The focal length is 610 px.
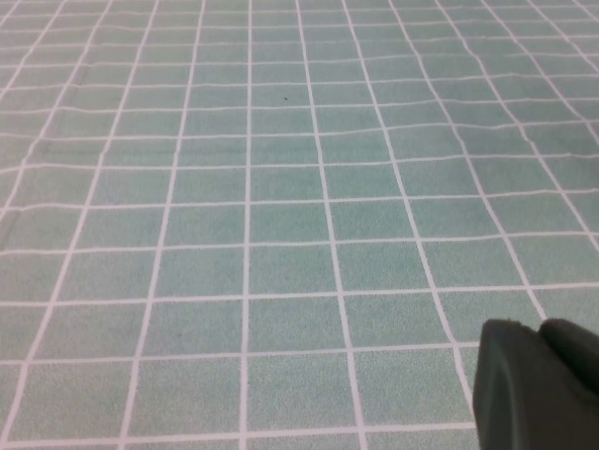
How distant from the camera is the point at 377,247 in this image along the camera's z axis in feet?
1.087

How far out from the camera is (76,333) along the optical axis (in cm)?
28.3

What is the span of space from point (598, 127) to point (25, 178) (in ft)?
1.237

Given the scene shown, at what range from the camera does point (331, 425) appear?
248mm

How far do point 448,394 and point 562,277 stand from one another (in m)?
0.100

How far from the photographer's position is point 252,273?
31.5cm

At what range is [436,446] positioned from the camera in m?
0.242

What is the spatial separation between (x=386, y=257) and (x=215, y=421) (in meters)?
0.127

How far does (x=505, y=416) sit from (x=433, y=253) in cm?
25.7

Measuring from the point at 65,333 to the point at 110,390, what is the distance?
4.2 cm

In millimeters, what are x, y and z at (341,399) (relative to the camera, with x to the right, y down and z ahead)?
(18, 74, 257)

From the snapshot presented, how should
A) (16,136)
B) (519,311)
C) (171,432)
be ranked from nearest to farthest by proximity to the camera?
1. (171,432)
2. (519,311)
3. (16,136)

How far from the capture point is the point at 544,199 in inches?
14.37

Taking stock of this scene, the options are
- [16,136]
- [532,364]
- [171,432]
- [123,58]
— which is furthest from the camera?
[123,58]

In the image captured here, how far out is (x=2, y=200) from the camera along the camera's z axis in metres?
0.358

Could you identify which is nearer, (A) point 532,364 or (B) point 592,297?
(A) point 532,364

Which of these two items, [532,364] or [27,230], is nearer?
[532,364]

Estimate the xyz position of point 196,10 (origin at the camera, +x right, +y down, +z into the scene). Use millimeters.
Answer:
(-96, -199, 578)

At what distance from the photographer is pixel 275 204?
0.359m

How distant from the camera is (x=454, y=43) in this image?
0.530 m

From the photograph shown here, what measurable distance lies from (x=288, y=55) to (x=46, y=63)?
0.192 meters

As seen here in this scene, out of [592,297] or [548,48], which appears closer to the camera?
[592,297]

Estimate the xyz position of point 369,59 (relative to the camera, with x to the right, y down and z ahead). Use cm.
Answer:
(5.7, -13.5, 50.7)
